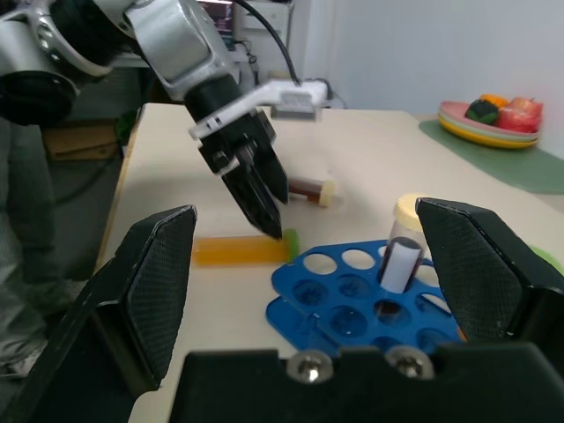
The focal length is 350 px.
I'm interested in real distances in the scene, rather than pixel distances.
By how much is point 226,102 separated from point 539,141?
71.1 cm

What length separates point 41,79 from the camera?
27.6 cm

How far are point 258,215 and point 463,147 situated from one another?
55.0cm

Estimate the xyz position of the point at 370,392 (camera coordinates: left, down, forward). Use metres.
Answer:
(-0.012, 0.023, 0.044)

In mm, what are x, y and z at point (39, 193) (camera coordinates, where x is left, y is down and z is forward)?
(623, -43, 891)

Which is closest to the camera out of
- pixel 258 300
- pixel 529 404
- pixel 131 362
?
pixel 529 404

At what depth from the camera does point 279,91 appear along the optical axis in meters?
0.251

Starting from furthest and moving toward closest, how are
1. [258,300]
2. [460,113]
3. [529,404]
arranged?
[460,113]
[258,300]
[529,404]

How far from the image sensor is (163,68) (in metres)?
0.246

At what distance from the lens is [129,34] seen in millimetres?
265

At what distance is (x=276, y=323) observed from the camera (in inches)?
10.65

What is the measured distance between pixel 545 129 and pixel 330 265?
0.647 meters

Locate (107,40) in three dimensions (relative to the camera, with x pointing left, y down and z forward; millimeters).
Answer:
(137, -134, 273)

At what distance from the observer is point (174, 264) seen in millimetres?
83

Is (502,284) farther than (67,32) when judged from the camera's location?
No

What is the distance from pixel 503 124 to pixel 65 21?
0.731m

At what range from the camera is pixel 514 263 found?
2.54 inches

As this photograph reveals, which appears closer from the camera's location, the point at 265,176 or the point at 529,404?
the point at 529,404

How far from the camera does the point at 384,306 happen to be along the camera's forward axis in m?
0.256

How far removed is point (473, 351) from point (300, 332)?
230 mm

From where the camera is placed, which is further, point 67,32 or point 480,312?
point 67,32

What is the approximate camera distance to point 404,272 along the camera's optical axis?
25.1 centimetres

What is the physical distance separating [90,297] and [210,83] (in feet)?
0.747
